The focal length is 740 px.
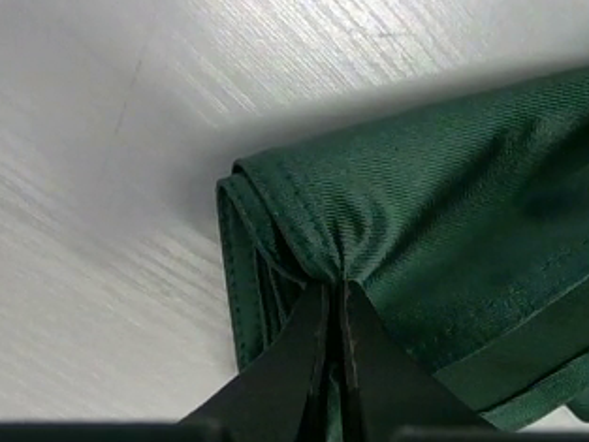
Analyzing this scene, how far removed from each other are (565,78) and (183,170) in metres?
0.088

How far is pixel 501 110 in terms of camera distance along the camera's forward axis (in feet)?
0.524

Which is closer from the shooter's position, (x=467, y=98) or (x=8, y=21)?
(x=8, y=21)

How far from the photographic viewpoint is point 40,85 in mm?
145

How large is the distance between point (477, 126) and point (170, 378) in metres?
0.094

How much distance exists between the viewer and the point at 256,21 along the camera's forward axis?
14.8cm

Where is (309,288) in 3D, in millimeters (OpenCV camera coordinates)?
(3, 13, 141)

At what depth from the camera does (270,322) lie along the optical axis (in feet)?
0.539

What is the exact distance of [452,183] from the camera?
0.524ft

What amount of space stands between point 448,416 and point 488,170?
0.091 m

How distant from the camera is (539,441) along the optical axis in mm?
33

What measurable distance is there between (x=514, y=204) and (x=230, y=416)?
0.339ft

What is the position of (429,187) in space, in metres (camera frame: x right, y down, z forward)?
(0.029, -0.007, 0.158)

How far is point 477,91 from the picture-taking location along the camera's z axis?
0.164 m

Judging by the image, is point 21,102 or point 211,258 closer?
point 21,102

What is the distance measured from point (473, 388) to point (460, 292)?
34 millimetres

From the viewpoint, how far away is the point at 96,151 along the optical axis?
15.3 cm

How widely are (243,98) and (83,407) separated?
0.274 ft

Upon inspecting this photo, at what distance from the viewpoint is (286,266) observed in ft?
0.502

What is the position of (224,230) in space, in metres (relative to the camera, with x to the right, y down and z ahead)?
(-0.015, 0.002, 0.160)

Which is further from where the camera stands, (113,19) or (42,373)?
(42,373)
